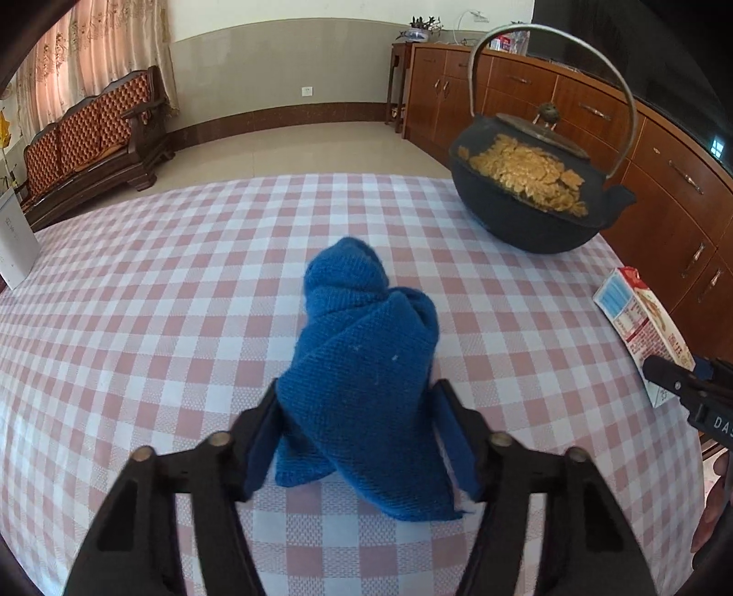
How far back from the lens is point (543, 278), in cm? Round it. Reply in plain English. 18 centimeters.
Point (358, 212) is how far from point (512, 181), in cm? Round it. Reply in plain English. About 12 centimeters.
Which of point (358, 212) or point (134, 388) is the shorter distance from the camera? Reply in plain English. Point (134, 388) is the nearer one.
